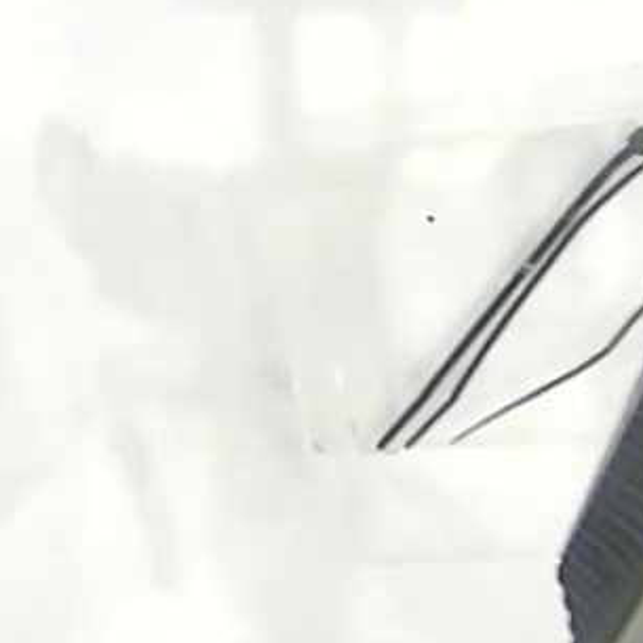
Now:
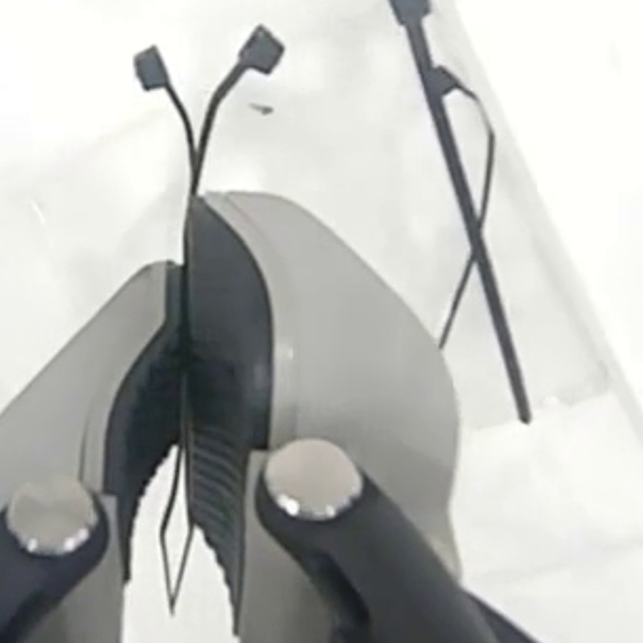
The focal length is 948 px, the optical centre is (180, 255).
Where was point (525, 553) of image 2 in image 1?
hidden
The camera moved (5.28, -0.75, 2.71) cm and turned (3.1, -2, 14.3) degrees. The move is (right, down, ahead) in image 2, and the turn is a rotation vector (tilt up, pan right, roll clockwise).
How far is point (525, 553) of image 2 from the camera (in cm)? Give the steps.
Match in image 1: hidden, so can't triangulate
Depth by eye ~ 18.9 cm
